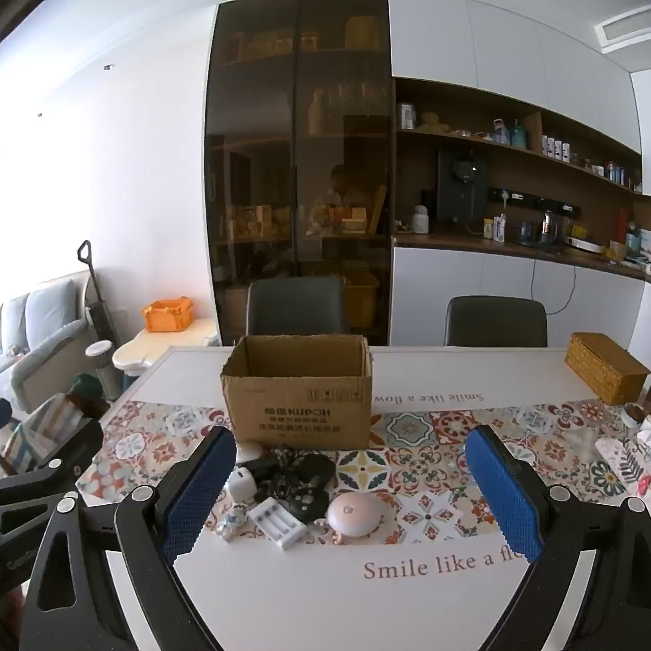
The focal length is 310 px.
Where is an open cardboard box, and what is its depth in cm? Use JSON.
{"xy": [298, 395], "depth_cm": 45.0}
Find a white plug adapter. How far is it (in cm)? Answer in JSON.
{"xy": [241, 484], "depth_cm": 39.1}
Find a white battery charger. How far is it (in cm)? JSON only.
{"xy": [278, 525], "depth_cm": 36.2}
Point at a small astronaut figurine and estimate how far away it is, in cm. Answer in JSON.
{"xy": [232, 521], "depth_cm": 34.5}
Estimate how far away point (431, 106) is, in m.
1.210
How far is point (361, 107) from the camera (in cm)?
104.8
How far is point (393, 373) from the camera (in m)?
0.743
